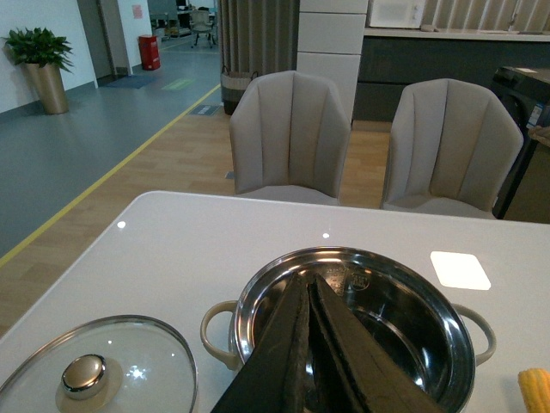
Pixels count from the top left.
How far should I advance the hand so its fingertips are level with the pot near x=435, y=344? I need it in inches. 6.8 in
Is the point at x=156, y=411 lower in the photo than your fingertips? yes
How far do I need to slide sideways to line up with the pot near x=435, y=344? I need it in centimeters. 16.9 cm to the right
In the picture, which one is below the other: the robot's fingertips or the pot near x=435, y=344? the pot near x=435, y=344
